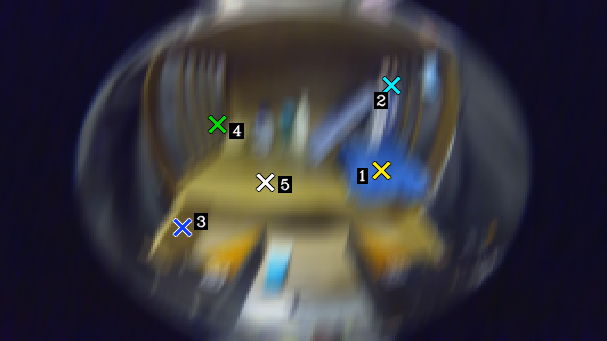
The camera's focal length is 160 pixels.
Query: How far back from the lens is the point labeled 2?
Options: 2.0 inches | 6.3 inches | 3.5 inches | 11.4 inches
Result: 11.4 inches
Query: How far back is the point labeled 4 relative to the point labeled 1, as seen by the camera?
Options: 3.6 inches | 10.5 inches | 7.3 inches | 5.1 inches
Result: 7.3 inches
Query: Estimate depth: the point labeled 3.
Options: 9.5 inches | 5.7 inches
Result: 9.5 inches
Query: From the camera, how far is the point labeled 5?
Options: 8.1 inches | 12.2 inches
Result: 12.2 inches
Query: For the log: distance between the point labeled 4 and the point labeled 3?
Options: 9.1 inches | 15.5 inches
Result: 15.5 inches
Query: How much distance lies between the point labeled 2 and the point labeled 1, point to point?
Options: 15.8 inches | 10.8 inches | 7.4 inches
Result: 10.8 inches
